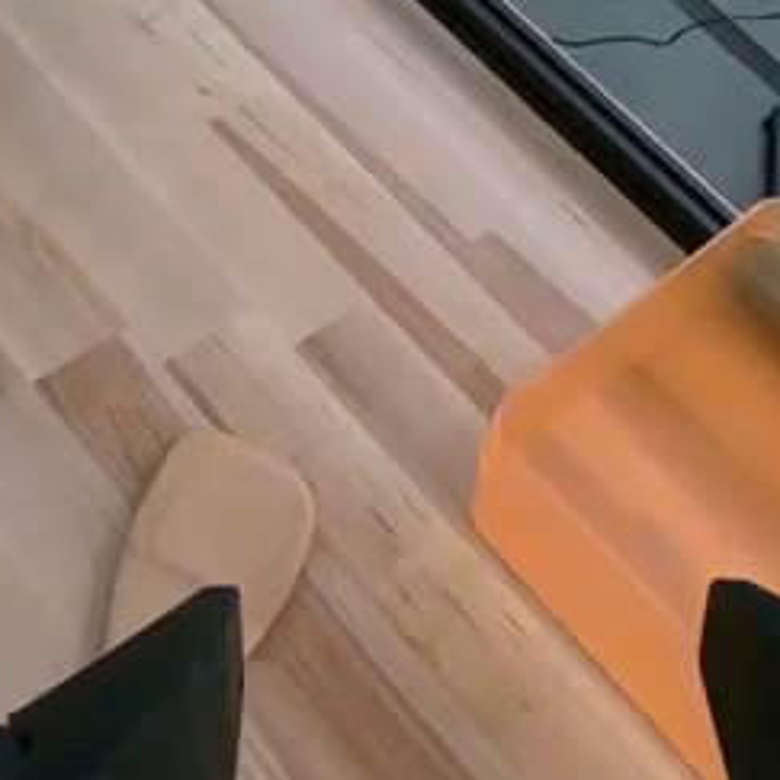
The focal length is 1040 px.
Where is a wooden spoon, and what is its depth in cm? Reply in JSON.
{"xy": [226, 511], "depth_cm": 38.3}
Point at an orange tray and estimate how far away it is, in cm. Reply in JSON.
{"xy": [775, 441], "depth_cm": 44.6}
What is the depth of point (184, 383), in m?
0.404
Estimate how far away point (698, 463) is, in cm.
43.4
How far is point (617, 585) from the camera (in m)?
0.349
